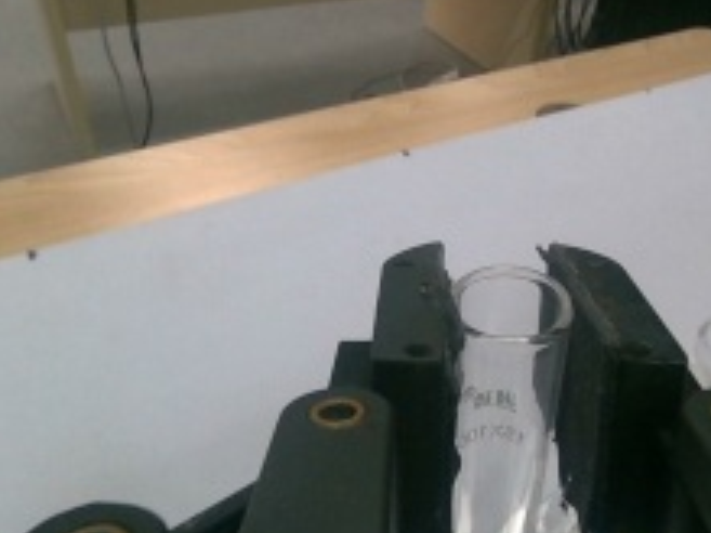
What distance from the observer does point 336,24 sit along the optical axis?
7.469 ft

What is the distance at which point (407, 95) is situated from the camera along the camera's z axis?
506 mm

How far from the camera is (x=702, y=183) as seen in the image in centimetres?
39.0

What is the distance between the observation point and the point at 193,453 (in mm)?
249

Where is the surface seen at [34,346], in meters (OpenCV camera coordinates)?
(-0.125, 0.032, 0.289)

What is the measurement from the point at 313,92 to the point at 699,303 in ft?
5.589

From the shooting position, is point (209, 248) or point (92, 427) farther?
point (209, 248)

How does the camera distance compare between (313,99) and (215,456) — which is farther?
(313,99)

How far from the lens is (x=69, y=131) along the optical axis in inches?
71.25

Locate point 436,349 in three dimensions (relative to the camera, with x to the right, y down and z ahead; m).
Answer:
(0.009, 0.010, 0.080)

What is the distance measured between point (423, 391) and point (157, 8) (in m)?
1.529

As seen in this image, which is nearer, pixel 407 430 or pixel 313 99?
pixel 407 430

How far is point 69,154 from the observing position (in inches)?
68.14

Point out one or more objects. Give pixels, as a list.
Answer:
- glass tube (508,407)

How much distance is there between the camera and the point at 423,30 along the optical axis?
2.267 m

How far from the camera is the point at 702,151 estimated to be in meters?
0.418

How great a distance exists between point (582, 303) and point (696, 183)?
0.349 m

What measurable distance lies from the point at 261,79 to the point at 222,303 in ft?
5.720
